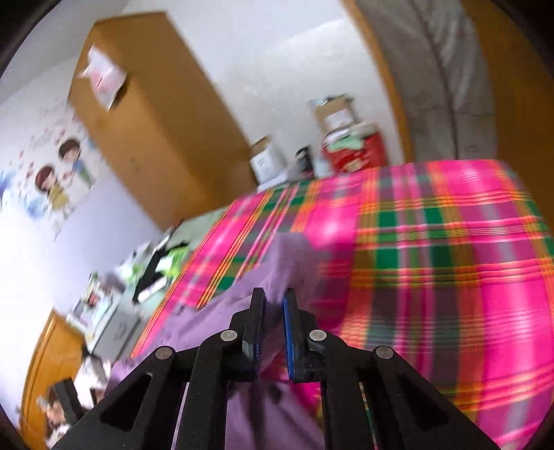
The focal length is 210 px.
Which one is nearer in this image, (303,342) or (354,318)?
(303,342)

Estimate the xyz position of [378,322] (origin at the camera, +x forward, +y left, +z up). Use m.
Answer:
(0.205, -0.116, -0.096)

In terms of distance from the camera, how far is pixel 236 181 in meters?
1.27

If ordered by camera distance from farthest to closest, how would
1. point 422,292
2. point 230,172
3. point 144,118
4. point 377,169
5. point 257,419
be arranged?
1. point 230,172
2. point 144,118
3. point 377,169
4. point 422,292
5. point 257,419

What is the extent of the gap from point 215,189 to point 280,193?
70.3 cm

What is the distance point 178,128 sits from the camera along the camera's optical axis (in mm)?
924

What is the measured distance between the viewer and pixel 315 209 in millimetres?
417

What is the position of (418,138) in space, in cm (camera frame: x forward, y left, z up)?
(109.0, -97.2, 67.3)

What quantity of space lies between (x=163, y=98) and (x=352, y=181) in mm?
1042

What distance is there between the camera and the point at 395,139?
38.65 inches

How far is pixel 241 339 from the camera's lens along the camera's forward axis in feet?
0.25

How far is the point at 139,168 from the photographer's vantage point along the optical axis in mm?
1108

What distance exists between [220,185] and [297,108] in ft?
2.15

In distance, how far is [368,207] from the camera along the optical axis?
1.127 feet

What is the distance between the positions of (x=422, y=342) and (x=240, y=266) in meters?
0.33

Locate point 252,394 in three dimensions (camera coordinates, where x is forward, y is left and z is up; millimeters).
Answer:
(197, 27, -182)

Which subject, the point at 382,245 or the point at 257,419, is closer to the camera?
the point at 257,419

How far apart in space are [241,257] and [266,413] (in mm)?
301

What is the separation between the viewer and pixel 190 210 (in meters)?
1.24

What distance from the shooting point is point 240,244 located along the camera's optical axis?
0.46 meters

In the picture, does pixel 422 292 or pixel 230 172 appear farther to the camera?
pixel 230 172

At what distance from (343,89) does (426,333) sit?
3.885ft

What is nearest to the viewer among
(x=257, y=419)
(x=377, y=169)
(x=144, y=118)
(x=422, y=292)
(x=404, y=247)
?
(x=257, y=419)
